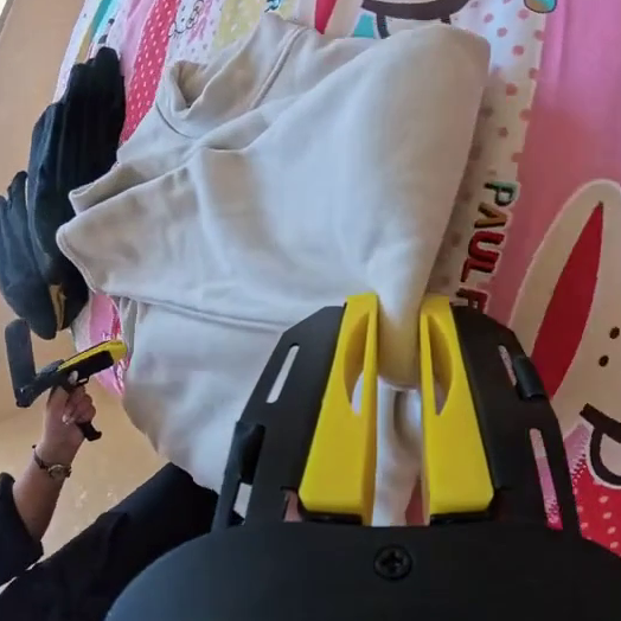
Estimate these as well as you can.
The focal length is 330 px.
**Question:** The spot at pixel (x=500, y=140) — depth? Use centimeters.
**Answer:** 19.6 centimeters

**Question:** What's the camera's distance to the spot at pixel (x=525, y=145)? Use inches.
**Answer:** 7.3 inches

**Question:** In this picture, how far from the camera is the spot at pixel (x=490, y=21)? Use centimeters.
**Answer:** 17.6 centimeters

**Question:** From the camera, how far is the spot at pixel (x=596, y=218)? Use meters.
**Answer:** 0.163 meters

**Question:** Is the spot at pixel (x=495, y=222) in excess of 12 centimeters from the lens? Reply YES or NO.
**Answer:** YES

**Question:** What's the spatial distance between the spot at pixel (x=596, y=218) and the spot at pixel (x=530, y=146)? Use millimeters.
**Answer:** 71 millimeters

